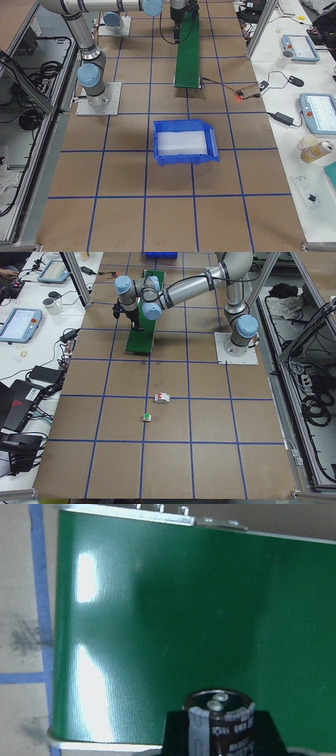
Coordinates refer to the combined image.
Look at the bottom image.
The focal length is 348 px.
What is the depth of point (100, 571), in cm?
20.9
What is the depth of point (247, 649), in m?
0.230
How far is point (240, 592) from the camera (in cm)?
22.0
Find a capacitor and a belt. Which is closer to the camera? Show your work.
Capacitor: at (219, 730), depth ≈ 13.6 cm
Belt: at (248, 615), depth ≈ 22.4 cm
Comparison: 13.6 < 22.4
Answer: capacitor
